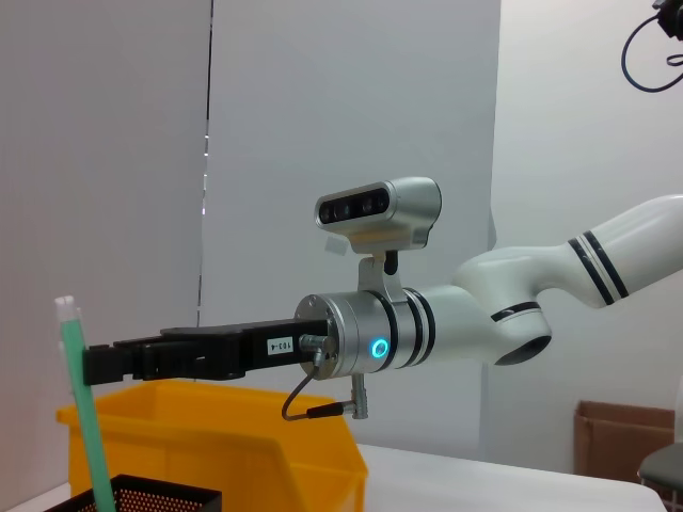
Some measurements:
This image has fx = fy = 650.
Guess how far the spot at (187, 171) is from the lens. [cm] Answer: approx. 88.8 centimetres
The spot at (187, 171) and the spot at (253, 208): distance, in cm? Answer: approx. 10.3 centimetres
Need the farther of the spot at (253, 208) and the spot at (163, 440) from the camera. Answer: the spot at (253, 208)
The spot at (589, 163) or the spot at (95, 155): which one is farther away from the camera? Answer: the spot at (589, 163)
In this image, which is closer: the spot at (179, 386) or the spot at (620, 45)? Answer: the spot at (179, 386)
The spot at (589, 163) from the spot at (95, 155), distance, in cm? Answer: approx. 226.4 centimetres
